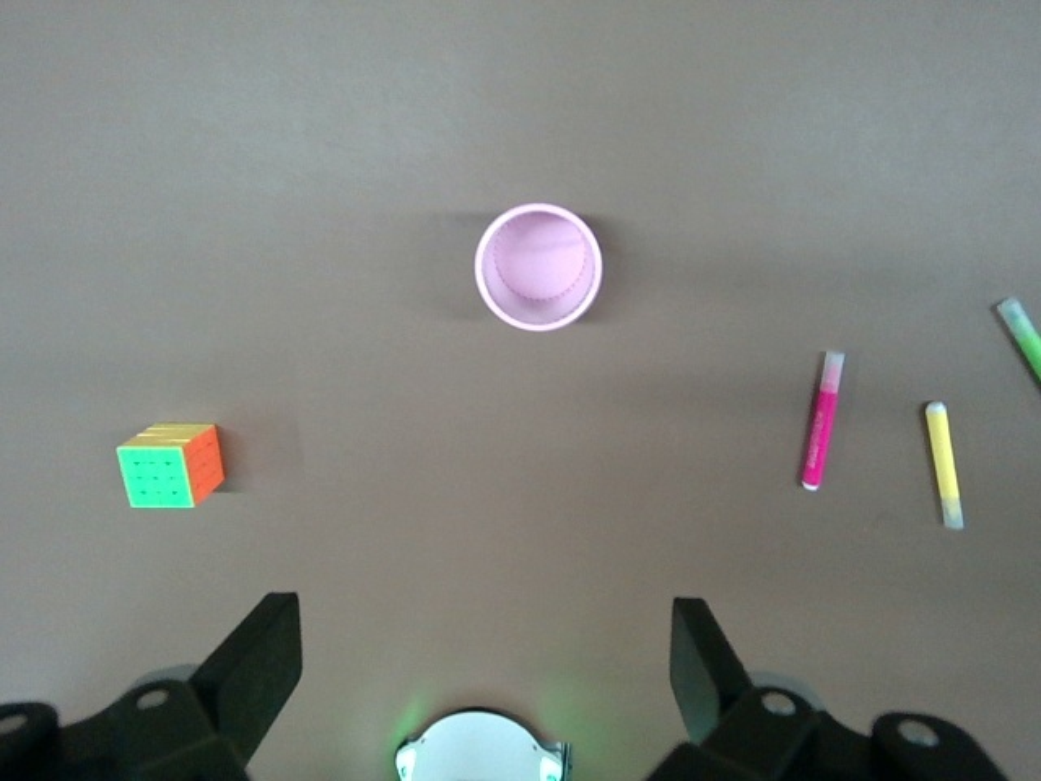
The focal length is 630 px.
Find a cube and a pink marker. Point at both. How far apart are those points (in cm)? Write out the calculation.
Cube: at (171, 467), depth ≈ 54.7 cm
Pink marker: at (825, 405), depth ≈ 56.5 cm
Offset across the image ≈ 58.2 cm
Depth offset = 56.5 - 54.7 = 1.8 cm
Distance = sqrt(offset across the image^2 + depth offset^2) = sqrt(58.2^2 + 1.8^2) = 58.2 cm
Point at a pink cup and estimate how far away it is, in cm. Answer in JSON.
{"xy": [540, 264], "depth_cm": 53.5}
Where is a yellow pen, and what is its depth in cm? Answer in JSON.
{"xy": [937, 410], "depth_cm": 56.2}
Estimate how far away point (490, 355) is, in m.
0.57
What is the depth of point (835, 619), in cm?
64.2
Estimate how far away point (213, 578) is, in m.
0.65
